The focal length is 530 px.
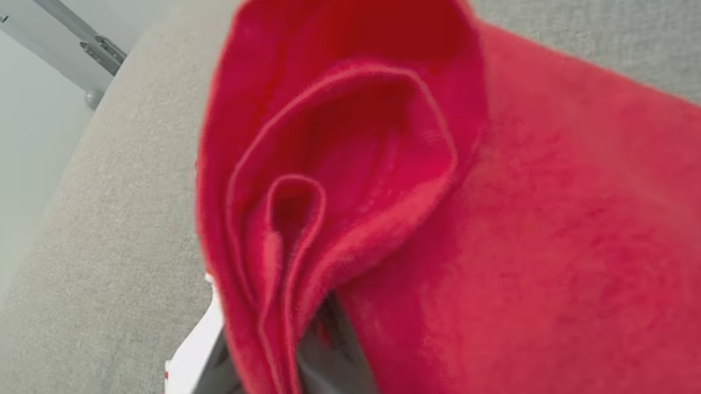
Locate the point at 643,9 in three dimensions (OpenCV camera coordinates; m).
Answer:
(0.114, -0.074, 0.232)

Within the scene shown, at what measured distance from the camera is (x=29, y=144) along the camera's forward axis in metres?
0.89

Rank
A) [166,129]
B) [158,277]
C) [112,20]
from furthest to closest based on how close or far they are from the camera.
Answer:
1. [112,20]
2. [166,129]
3. [158,277]

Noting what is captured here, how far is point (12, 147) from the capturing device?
0.87 meters

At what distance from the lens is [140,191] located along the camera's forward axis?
36.6cm

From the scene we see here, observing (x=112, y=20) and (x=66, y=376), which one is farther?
(x=112, y=20)

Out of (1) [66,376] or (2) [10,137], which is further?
(2) [10,137]

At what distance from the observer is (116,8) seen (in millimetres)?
1062

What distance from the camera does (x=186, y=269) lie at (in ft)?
0.96

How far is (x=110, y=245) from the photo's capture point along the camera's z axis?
350 mm

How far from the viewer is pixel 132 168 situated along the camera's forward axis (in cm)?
39.2

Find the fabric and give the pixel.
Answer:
(597,307)

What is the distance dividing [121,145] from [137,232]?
0.12 meters

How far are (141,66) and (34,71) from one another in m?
0.55

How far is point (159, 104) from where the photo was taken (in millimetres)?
426

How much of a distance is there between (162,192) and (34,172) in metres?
0.71

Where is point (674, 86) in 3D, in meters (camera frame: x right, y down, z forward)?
(0.113, -0.038, 0.206)
